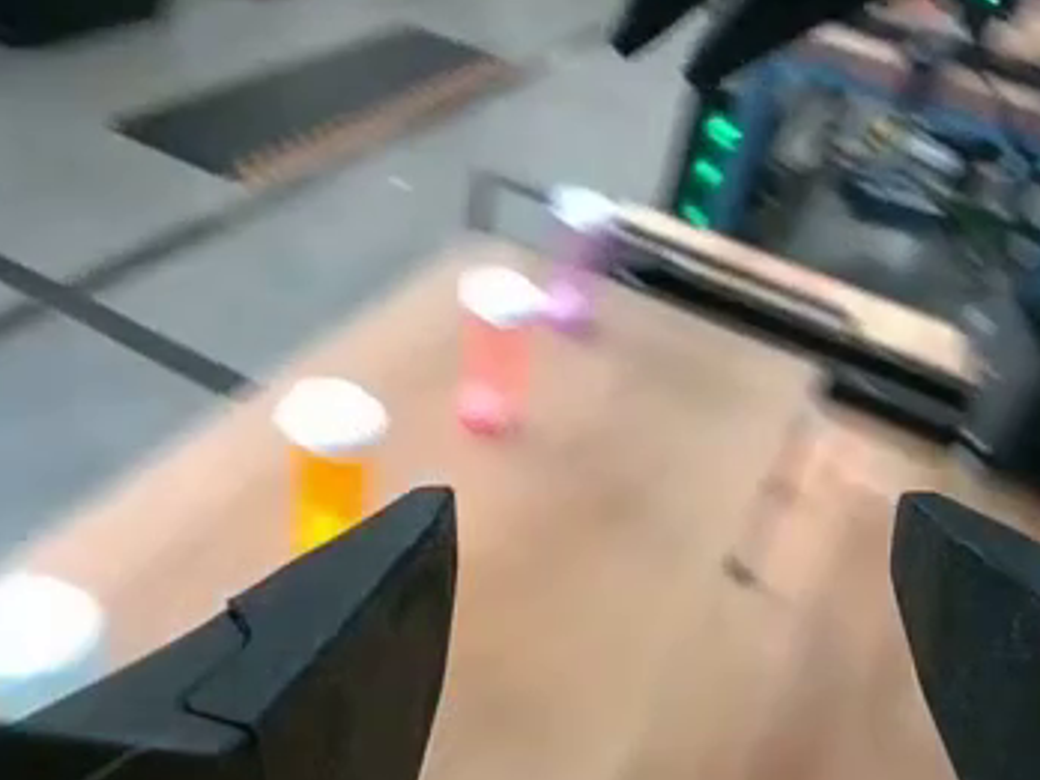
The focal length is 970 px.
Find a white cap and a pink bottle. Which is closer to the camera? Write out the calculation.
White cap: at (333, 419), depth ≈ 29.1 cm
Pink bottle: at (503, 303), depth ≈ 36.6 cm
Depths: 29.1 < 36.6
Closer to the camera: white cap
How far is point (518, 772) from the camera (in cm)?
27.5
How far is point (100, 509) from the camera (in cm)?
32.3
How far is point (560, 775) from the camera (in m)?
0.277
